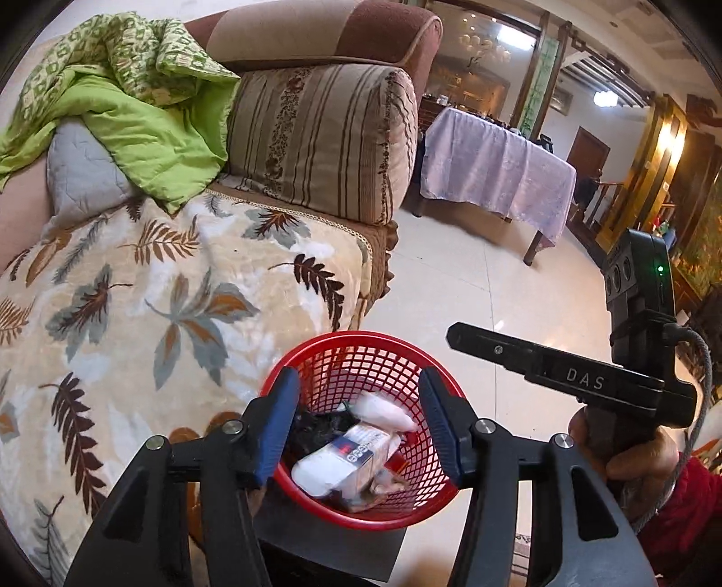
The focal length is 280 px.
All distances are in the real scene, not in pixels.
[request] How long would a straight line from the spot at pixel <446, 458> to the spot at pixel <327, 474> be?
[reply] About 15.8 cm.
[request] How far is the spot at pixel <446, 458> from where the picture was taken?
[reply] About 7.4 cm.
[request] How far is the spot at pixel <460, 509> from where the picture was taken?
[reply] About 54.8 cm.
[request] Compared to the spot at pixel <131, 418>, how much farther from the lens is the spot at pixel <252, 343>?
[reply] About 10.2 cm.
